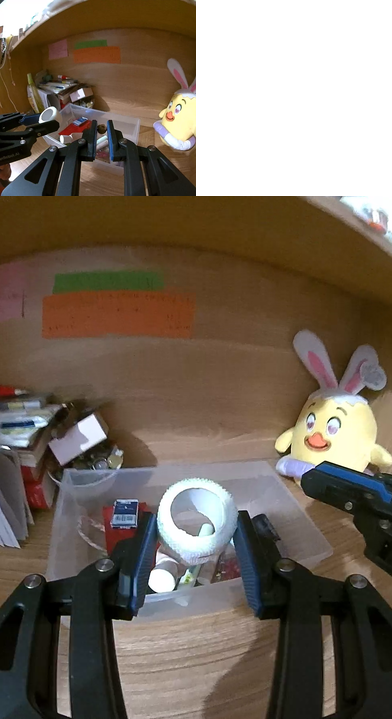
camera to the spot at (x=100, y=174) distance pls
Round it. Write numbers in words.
Eighteen centimetres.
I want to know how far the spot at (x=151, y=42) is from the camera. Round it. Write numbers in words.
Twenty-three centimetres.
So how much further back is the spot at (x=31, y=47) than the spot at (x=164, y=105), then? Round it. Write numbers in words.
Eight centimetres.
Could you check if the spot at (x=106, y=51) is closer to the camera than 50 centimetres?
Yes.
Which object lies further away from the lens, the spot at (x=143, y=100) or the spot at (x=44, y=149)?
The spot at (x=143, y=100).
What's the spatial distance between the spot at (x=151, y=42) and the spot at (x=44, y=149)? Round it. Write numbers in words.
Fifty centimetres.
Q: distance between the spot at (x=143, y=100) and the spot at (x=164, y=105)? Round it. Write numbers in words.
Ten centimetres.
